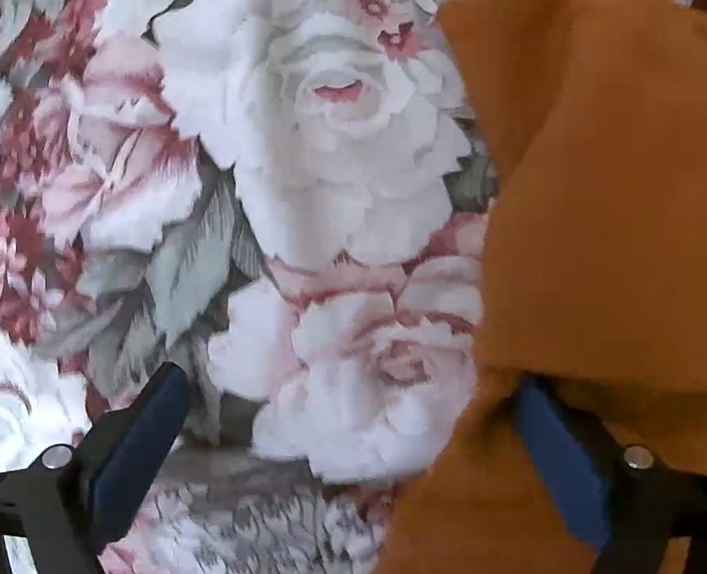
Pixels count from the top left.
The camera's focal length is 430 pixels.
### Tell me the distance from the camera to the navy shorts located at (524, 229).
Not visible

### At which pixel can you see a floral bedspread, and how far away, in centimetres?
(283, 129), 12.2 centimeters

